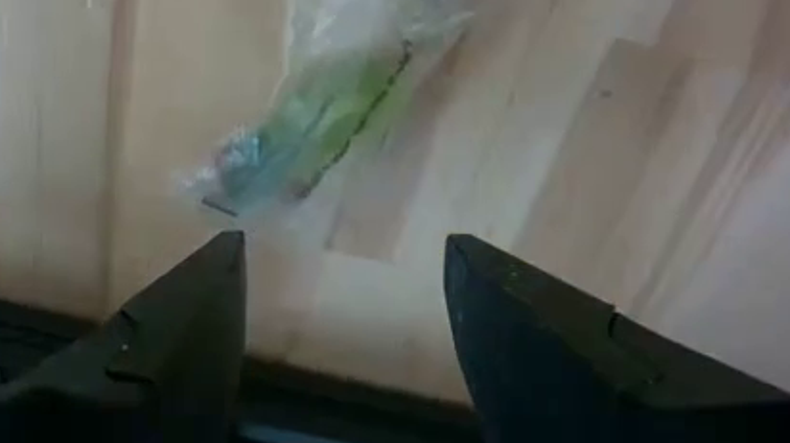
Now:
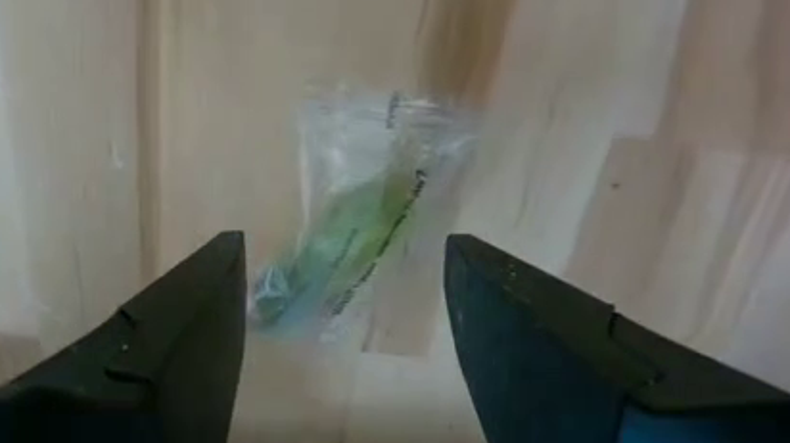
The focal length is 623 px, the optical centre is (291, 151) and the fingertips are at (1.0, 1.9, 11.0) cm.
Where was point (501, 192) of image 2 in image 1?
[489, 85]
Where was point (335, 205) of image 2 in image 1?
[315, 69]
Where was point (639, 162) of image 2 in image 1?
[634, 71]
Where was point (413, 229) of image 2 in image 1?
[393, 111]
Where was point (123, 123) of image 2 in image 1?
out of view
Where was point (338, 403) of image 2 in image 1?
[295, 304]
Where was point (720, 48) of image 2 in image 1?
out of view
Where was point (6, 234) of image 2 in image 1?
out of view
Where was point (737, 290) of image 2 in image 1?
[710, 225]
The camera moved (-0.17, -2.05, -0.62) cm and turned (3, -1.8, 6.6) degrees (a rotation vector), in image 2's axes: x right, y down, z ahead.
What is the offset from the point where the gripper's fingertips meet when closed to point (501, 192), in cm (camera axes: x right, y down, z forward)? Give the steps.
Same point in image 1: (489, 85)
Lens distortion: small
With the camera's turn undone = (489, 85) rotated by (-3, 1.8, -6.6) degrees = (503, 94)
Shift in y = 94 − 192 = -98 px
Pixels from centre = 94 − 151 = -57 px
Depth = (focal length × move down − pixels from centre × move ahead) / shift = (623 × (-2.05) − (-57) × (-0.62)) / (-98) = (-1277.15 − 35.34) / (-98) = -1312.49 / (-98) = 13.4 cm
Right of the camera = (x − centre x) × depth / focal length = (501 − 291) × 13.4 / 623 = 4.5 cm
Down from the camera = (y − centre y) × depth / focal length = (192 − 151) × 13.4 / 623 = 0.9 cm
From the fingertips = (right, down, depth) − fingertips = (4.5, 0.9, 13.4) − (1.0, 1.9, 11.0) = (3.5, -1.0, 2.4) cm
Between the fingers? no
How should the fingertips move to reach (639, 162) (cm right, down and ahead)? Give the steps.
Same point in image 1: (634, 71)
Lens distortion: small
With the camera's turn undone = (634, 71) rotated by (-3, 1.8, -6.6) degrees = (648, 62)
Shift in y = 62 − 162 = -100 px
Pixels from centre = 62 − 151 = -89 px
Depth = (focal length × move down − pixels from centre × move ahead) / shift = (623 × (-2.05) − (-89) × (-0.62)) / (-100) = (-1277.15 − 55.18) / (-100) = -1332.33 / (-100) = 13.3 cm
Right of the camera = (x − centre x) × depth / focal length = (639 − 291) × 13.3 / 623 = 7.4 cm
Down from the camera = (y − centre y) × depth / focal length = (162 − 151) × 13.3 / 623 = 0.2 cm
From the fingertips = (right, down, depth) − fingertips = (7.4, 0.2, 13.3) − (1.0, 1.9, 11.0) = (6.4, -1.7, 2.3) cm
Between the fingers? no
